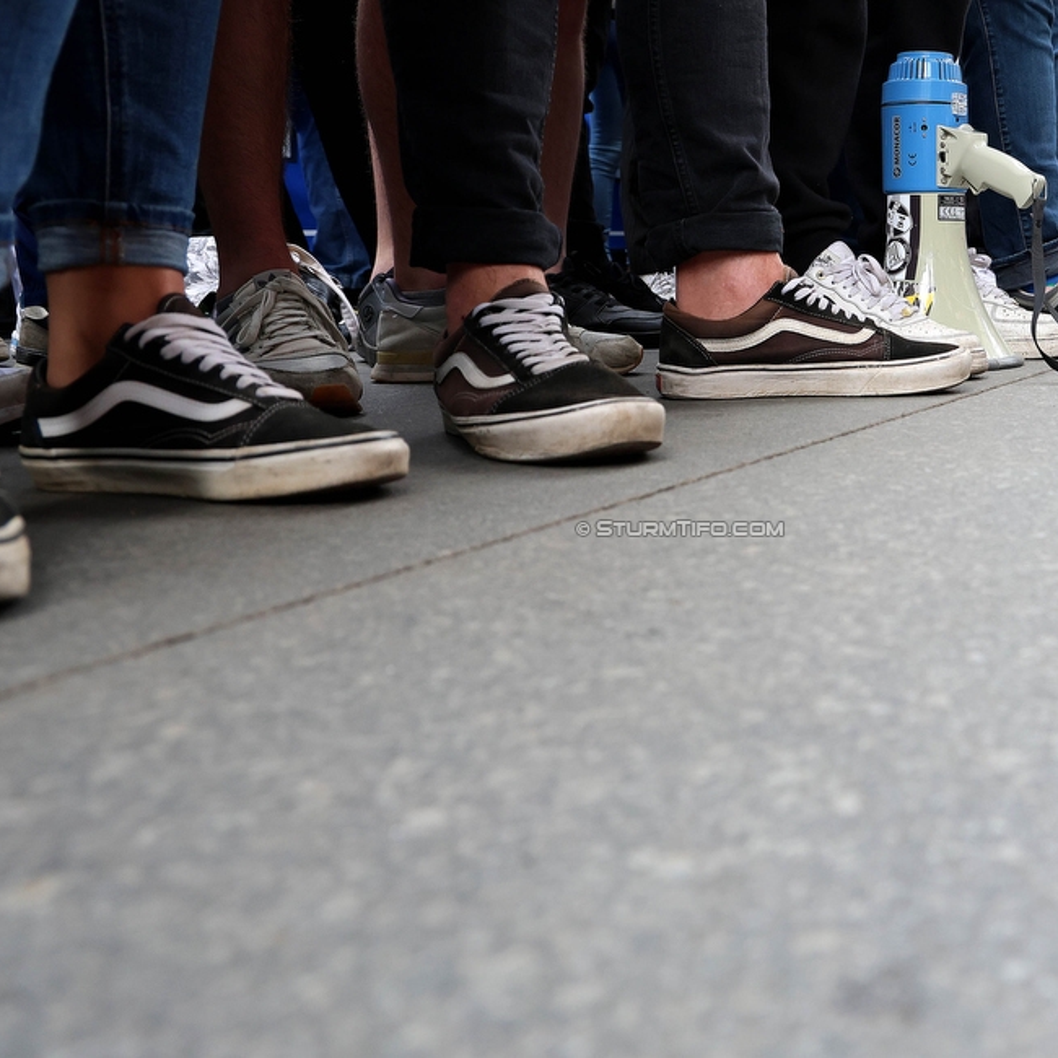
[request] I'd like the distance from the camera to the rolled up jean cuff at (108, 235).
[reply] In this image, the depth of the rolled up jean cuff at (108, 235) is roughly 1193 mm.
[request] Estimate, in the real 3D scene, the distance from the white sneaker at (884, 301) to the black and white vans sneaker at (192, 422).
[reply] Measured in 3D, the distance from the white sneaker at (884, 301) to the black and white vans sneaker at (192, 422) is 880 mm.
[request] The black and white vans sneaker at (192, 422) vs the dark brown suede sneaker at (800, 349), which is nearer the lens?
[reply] Between the black and white vans sneaker at (192, 422) and the dark brown suede sneaker at (800, 349), the one closer to the camera is the black and white vans sneaker.
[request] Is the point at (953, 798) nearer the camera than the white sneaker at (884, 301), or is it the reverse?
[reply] Measured from the camera, the closer of the point at (953, 798) and the white sneaker at (884, 301) is the point at (953, 798).
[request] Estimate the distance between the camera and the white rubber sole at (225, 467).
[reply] The white rubber sole at (225, 467) lies at roughly 1125 mm from the camera.
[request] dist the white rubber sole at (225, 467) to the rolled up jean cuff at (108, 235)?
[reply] A straight line from the white rubber sole at (225, 467) to the rolled up jean cuff at (108, 235) would be 200 mm long.
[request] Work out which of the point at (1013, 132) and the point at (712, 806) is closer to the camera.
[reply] Weighing the point at (1013, 132) against the point at (712, 806) for camera distance, the nearer is the point at (712, 806).
